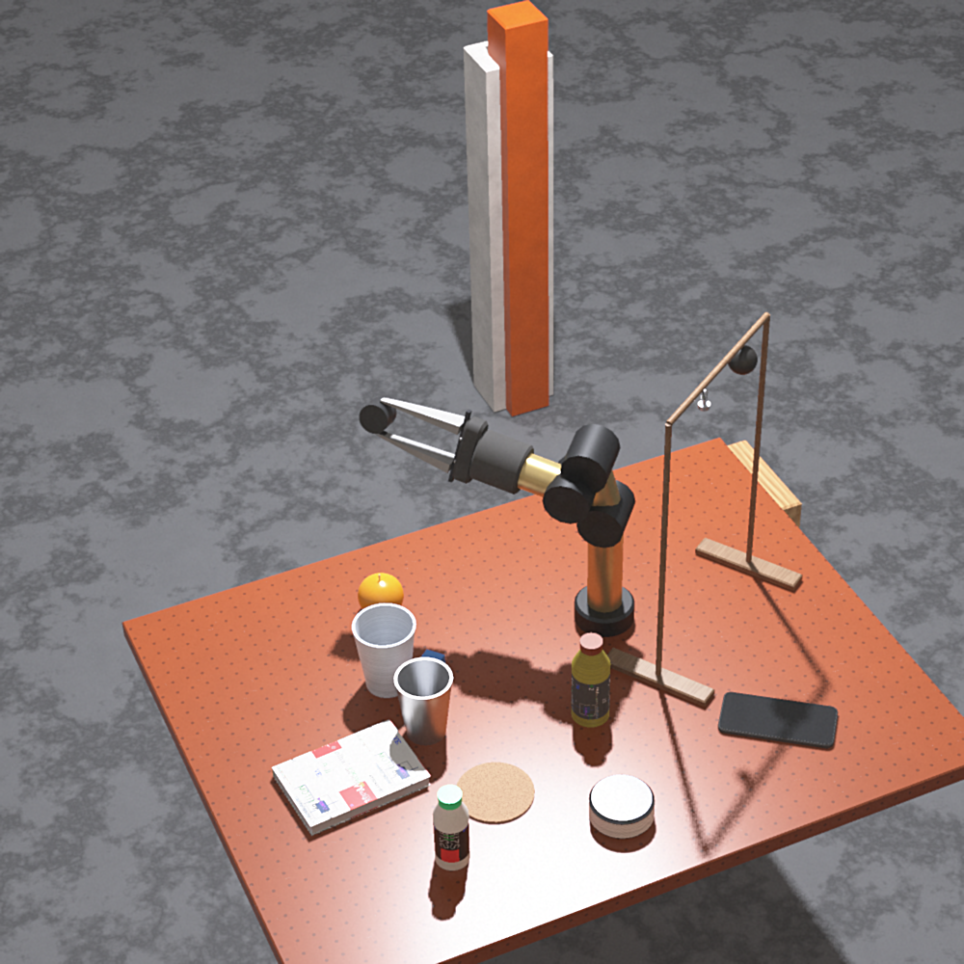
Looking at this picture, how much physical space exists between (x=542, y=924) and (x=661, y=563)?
50.1cm

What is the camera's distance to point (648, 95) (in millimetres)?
5743

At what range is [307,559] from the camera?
171.17 inches

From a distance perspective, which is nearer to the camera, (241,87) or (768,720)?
(768,720)

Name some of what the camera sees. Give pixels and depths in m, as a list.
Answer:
- cylinder (376,416): 2.958 m
- bottle (451,829): 2.687 m

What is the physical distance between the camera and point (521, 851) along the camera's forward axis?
2.757 metres

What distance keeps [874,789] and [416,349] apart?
2279 mm

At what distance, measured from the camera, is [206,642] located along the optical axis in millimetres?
3066

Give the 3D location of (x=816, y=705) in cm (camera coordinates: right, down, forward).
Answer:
(45.3, 30.2, 293.4)

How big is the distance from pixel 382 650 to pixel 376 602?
16.8 centimetres

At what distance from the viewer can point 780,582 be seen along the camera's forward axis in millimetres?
3124

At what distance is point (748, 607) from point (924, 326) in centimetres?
199.5

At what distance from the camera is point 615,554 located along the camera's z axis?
298.1cm

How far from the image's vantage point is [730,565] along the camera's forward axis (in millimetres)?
3160

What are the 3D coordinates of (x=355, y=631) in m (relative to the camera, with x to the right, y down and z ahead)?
(-0.171, 0.202, 2.919)

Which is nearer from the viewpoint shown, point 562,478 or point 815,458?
point 562,478

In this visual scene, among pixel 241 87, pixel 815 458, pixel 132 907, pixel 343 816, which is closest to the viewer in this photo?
pixel 343 816

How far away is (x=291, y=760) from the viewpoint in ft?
9.397
